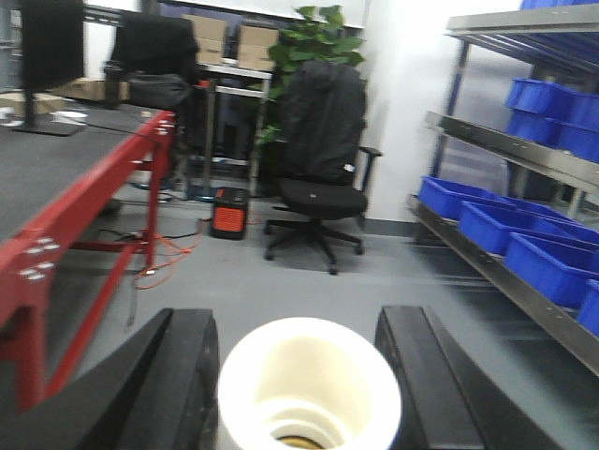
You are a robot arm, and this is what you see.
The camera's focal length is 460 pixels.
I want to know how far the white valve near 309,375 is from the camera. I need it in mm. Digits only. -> 107
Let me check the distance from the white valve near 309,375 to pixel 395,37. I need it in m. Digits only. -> 3.401
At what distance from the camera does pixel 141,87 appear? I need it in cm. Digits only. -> 259.4
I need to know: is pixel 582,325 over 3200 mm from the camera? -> Nope
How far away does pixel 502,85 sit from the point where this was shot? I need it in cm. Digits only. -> 320.5
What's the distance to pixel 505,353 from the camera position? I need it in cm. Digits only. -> 218.9
